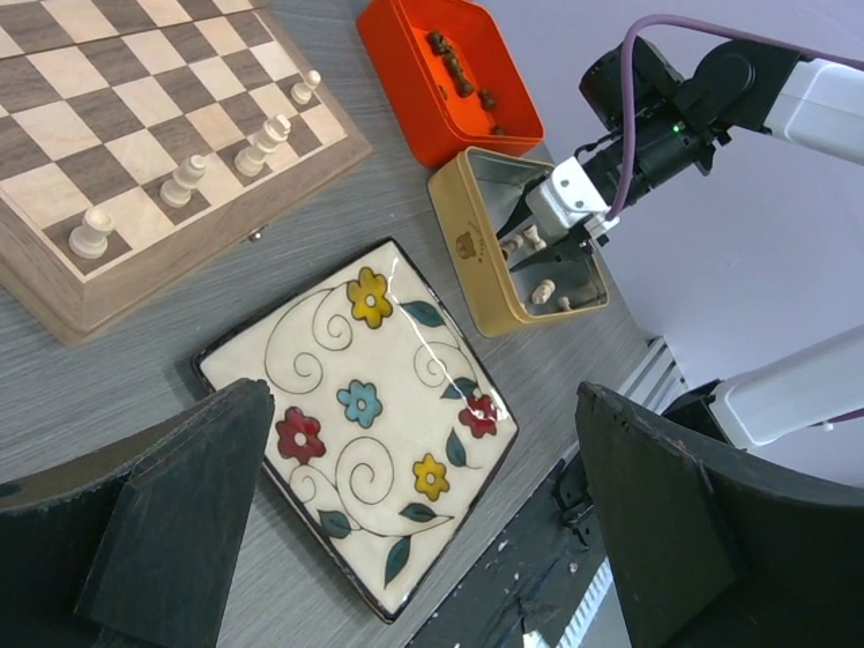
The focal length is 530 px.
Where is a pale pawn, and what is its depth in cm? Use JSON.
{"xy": [88, 239], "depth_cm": 26.8}
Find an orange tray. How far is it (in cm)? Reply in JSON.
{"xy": [442, 122], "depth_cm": 51.2}
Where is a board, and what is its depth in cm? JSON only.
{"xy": [118, 88], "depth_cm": 32.2}
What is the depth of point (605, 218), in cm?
45.1
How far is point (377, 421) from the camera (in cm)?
38.8
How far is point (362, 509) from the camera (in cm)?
35.5
